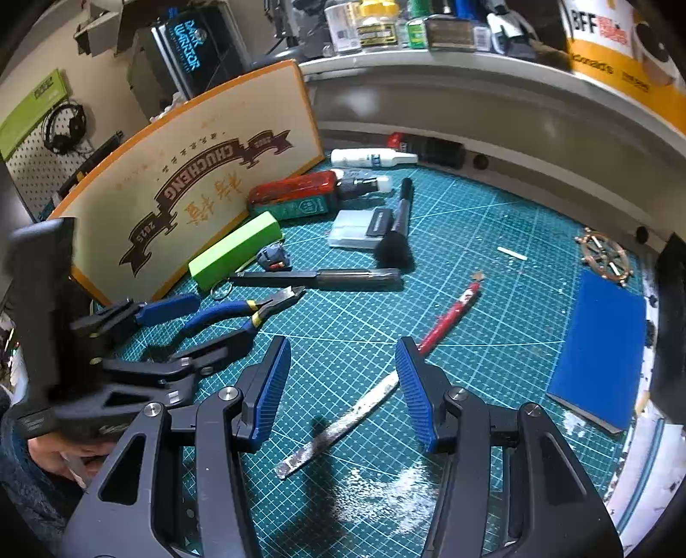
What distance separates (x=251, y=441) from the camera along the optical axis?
63 millimetres

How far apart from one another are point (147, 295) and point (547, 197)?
443 millimetres

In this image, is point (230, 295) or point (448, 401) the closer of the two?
point (448, 401)

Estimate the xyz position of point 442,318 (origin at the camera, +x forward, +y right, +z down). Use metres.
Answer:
(0.165, 0.067, 0.028)

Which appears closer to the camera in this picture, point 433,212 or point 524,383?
point 524,383

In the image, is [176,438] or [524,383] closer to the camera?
[176,438]

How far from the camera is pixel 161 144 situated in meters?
0.18

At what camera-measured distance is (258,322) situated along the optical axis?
192 mm

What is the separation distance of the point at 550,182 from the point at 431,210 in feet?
0.51

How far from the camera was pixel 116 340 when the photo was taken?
142 millimetres

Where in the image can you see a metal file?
[339, 425]

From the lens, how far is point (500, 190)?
9.28 inches

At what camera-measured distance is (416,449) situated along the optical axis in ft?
0.39

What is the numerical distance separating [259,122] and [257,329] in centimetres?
22.1

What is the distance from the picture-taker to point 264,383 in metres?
0.09

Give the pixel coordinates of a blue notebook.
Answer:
(600, 344)

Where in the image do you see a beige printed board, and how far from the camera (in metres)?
[193, 172], 0.218 metres

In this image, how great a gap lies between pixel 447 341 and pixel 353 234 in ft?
0.38

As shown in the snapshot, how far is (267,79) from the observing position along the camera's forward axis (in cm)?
22.8

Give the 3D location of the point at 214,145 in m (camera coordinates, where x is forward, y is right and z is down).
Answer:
(0.222, -0.128, -0.132)
